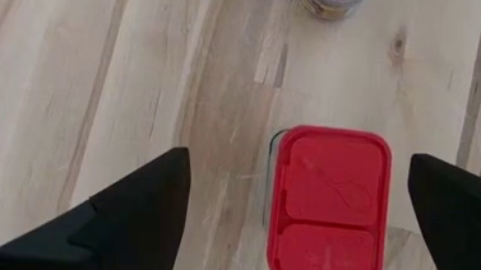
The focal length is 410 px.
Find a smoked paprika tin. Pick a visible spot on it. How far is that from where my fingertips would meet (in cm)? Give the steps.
Where the fingertips would meet: at (302, 168), depth ≈ 10.9 cm
Smoked paprika tin: at (328, 206), depth ≈ 16.9 cm
Forward = object depth - fingertip depth = 16.9 - 10.9 = 6.0 cm
Right of the fingertips ≈ 1.6 cm
Down from the fingertips ≈ 2.6 cm
Distance = √(forward² + right² + down²) = √(6.0² + 1.6² + 2.6²) = 6.7 cm
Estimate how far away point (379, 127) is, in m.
0.255
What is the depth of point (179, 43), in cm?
25.5
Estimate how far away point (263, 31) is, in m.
0.258
